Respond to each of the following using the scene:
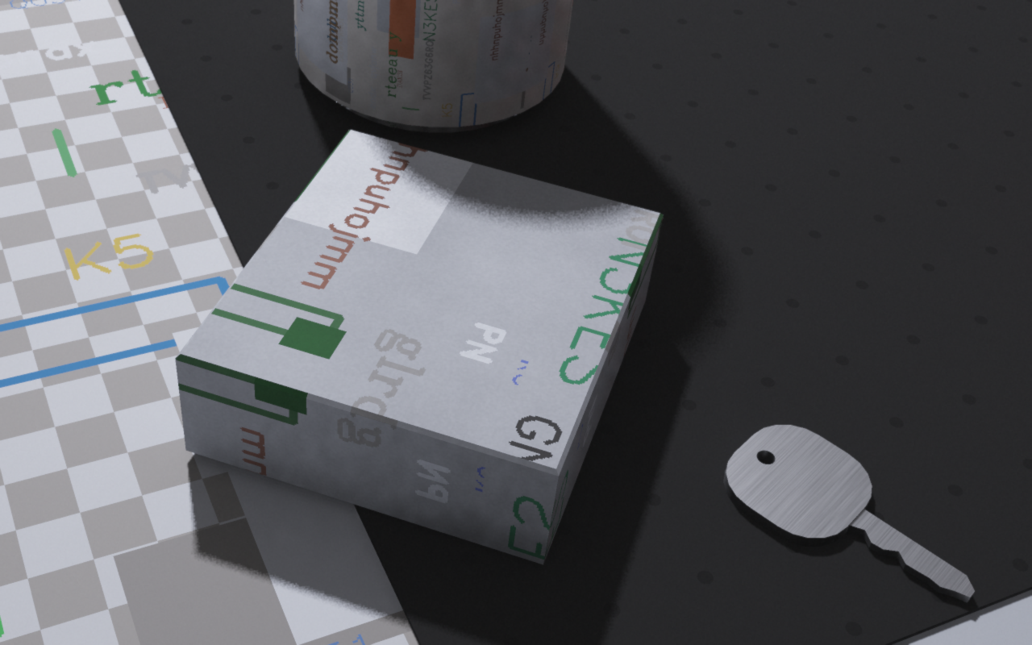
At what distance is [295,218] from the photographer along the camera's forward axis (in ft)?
0.94

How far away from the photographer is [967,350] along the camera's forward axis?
0.32 m

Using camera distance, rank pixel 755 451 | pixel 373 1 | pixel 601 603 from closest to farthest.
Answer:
pixel 601 603 → pixel 755 451 → pixel 373 1

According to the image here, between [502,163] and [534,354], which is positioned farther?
[502,163]

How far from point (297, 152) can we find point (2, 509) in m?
0.13

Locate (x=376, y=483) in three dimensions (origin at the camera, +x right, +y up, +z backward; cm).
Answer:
(-2.7, -3.1, -25.9)

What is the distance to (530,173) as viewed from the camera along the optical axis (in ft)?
1.16

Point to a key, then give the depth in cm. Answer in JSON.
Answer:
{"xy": [823, 501], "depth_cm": 27.5}

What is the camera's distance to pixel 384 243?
0.28 metres

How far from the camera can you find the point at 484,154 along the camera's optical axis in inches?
14.10

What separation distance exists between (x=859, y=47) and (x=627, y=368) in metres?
0.17

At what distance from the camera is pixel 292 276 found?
273mm

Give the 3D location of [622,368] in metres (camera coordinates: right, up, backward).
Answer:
(0.024, -0.011, -0.302)

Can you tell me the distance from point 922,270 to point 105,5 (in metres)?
0.25

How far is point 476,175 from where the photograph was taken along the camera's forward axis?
0.997ft

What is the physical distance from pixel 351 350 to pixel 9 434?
2.99 inches

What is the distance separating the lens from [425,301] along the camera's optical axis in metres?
0.27

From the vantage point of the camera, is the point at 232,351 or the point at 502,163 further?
the point at 502,163
